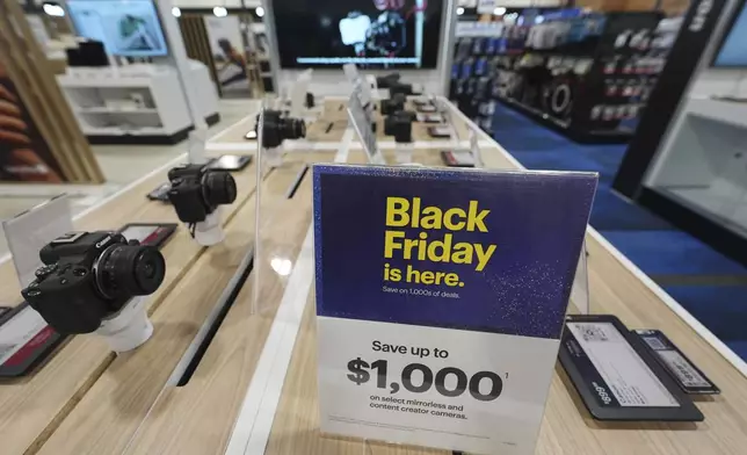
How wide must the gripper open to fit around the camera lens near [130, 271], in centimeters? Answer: That'd be about 6.0 cm.
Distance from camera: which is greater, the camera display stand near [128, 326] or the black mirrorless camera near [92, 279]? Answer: The camera display stand sits farther back.
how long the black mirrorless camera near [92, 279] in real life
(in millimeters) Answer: Best guess, 123 mm.
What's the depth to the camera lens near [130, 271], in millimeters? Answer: 358 mm from the camera.
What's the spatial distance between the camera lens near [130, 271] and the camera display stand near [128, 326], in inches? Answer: Straight line: 3.4 in.
